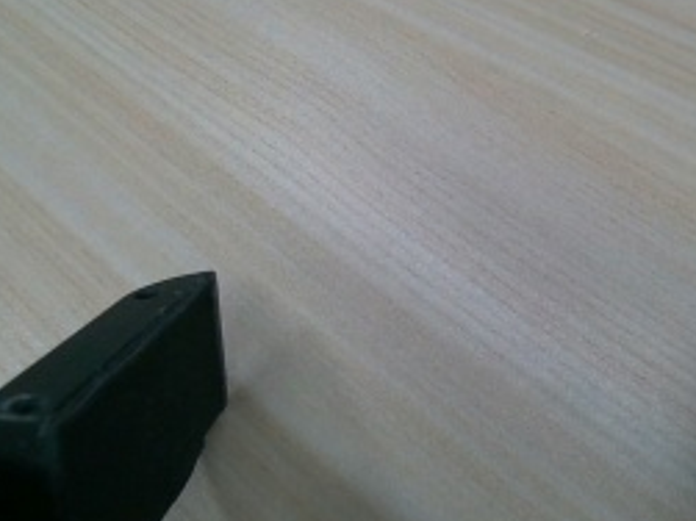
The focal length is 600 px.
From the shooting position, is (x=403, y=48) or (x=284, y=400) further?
(x=403, y=48)

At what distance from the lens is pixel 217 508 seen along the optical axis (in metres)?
0.098

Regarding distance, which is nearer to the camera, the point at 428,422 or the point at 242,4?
the point at 428,422

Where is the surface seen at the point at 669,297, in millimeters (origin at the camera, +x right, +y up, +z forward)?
(58, -7, 102)

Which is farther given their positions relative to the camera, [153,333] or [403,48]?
[403,48]

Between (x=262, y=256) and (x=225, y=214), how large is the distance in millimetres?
12

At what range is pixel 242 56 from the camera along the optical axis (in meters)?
0.140

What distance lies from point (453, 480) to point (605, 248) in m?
0.050

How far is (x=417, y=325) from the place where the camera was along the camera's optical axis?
0.106 meters

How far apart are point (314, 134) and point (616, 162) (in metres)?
0.062

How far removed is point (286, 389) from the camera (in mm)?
105

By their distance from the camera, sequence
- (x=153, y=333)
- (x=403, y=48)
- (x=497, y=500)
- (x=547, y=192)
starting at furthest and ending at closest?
(x=403, y=48), (x=547, y=192), (x=497, y=500), (x=153, y=333)

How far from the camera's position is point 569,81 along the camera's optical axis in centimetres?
12.5

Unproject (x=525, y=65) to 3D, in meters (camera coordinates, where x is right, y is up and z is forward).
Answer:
(0.039, 0.043, 0.129)

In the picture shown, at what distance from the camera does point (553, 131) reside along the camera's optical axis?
120 mm

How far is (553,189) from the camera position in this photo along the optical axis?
114mm

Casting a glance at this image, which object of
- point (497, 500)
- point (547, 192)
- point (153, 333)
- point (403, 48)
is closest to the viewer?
point (153, 333)

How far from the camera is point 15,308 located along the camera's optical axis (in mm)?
119

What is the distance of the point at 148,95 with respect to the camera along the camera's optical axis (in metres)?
0.138

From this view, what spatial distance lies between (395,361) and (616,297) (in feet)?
0.136

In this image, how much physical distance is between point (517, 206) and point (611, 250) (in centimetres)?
2.0

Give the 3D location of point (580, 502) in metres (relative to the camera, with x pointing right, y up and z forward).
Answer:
(0.036, -0.038, 0.090)

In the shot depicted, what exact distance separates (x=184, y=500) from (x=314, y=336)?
0.032 meters
